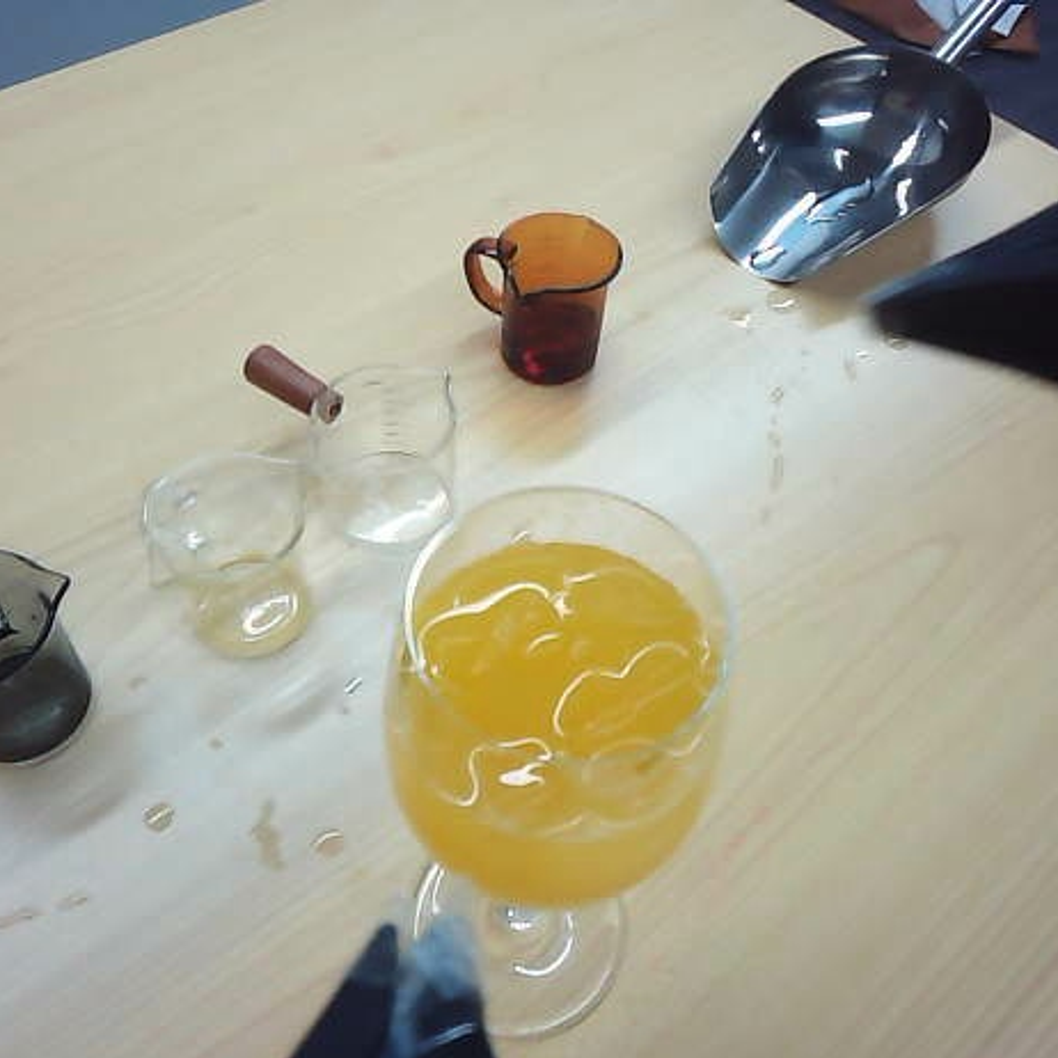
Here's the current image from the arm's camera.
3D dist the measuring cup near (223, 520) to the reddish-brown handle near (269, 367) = 7.1 centimeters.
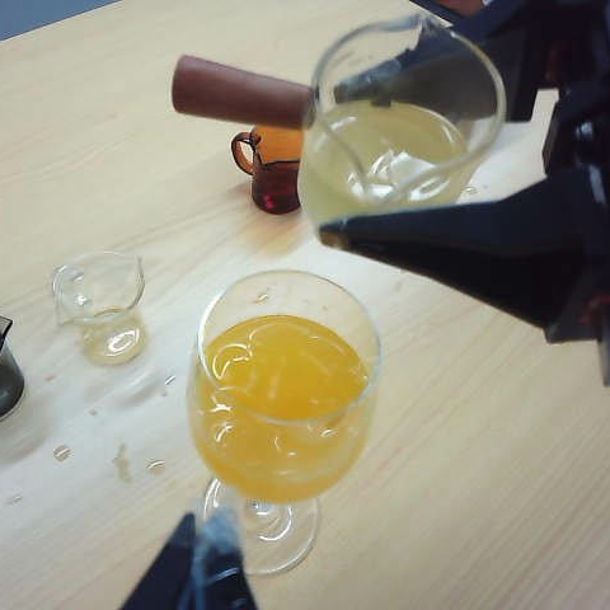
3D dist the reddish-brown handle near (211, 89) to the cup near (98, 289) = 29.8 centimeters.
